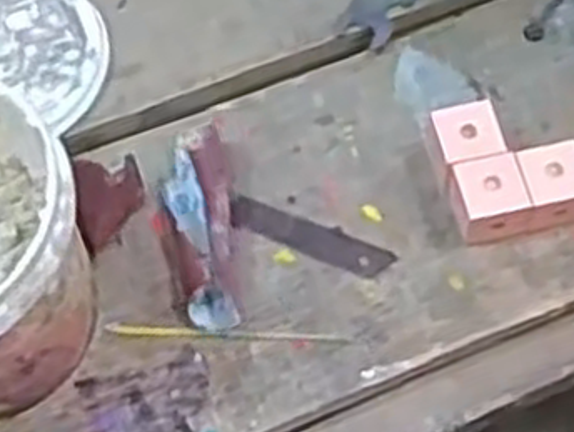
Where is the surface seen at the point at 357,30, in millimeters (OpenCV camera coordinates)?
(38, -100, 632)

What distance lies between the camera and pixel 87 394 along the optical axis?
553mm

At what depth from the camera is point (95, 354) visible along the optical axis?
1.836 ft

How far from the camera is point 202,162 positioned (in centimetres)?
57.0

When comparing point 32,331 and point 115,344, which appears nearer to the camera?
point 32,331

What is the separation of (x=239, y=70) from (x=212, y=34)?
0.097 feet

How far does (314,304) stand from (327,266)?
0.021 meters

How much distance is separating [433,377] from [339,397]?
47mm

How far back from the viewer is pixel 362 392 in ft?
1.817

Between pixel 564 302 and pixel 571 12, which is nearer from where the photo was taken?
pixel 564 302

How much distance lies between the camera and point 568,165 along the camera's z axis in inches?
21.93

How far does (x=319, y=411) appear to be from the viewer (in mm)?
544

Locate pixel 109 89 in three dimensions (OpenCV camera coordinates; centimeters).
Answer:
(-9.3, -6.6, 61.9)

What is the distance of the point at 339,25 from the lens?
0.636 metres

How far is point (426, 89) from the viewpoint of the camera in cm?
61.4

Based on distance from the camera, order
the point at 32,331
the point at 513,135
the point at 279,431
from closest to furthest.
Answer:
the point at 32,331 → the point at 279,431 → the point at 513,135

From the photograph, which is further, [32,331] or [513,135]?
[513,135]

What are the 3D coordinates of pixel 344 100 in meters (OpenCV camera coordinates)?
(0.030, -0.061, 0.615)

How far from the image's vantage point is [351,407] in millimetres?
556

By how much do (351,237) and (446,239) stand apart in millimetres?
47

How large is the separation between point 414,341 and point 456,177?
0.081 m

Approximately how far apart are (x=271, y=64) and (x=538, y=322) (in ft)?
0.646

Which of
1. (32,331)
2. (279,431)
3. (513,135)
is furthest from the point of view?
(513,135)
